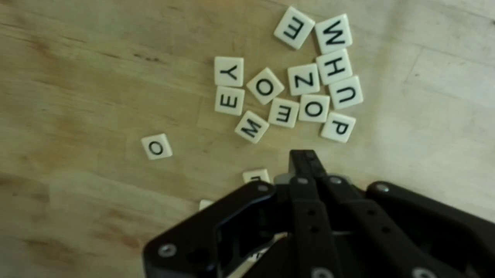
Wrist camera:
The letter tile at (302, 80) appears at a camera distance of 18.2 cm.
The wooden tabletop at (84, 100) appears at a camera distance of 20.9 cm.
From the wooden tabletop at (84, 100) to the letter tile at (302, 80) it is 15.8 cm.
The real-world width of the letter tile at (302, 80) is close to 1.9 cm.
